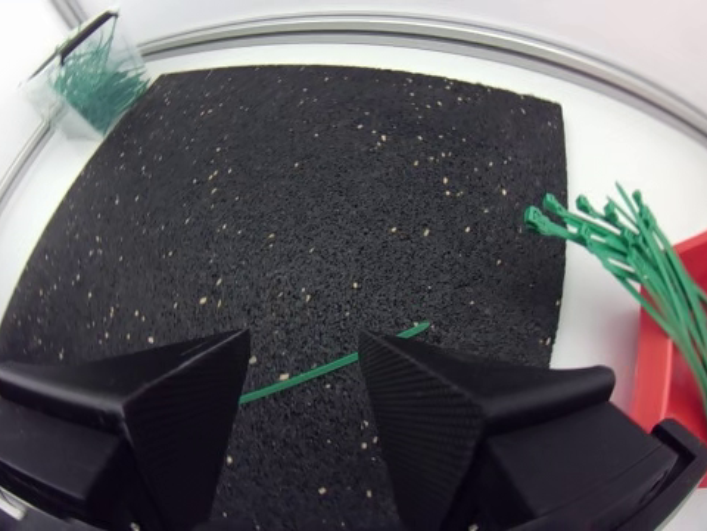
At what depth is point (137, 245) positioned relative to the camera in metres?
0.280

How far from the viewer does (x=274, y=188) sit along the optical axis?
0.281 m

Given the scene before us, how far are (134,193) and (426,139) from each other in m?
0.316

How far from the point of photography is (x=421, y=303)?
8.68 inches

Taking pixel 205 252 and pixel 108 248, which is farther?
pixel 108 248

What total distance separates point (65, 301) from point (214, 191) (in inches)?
8.59

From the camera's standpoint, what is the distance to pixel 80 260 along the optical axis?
0.288m

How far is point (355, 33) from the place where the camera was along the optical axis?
1.260ft

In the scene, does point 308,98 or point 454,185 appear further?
point 308,98

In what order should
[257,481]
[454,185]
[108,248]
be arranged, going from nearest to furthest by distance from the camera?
[257,481] → [454,185] → [108,248]

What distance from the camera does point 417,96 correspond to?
0.306 meters

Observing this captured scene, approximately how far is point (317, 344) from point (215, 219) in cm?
14.8

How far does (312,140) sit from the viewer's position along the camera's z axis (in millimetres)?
299

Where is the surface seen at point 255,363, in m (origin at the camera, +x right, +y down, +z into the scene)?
(-0.066, 0.069, 0.218)

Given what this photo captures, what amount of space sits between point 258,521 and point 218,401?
15.6 centimetres

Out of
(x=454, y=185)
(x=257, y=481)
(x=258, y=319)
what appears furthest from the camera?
(x=454, y=185)

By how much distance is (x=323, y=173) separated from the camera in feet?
0.916

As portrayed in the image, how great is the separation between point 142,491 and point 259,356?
18.0 centimetres

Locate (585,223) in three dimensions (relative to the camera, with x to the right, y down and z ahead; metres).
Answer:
(0.123, -0.020, 0.144)

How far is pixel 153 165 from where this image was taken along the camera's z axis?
0.328 m

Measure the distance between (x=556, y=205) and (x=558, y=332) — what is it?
10.4 cm

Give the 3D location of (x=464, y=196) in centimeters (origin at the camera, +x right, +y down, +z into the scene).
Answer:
(8.8, -5.2, 24.9)

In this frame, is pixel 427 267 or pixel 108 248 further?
pixel 108 248
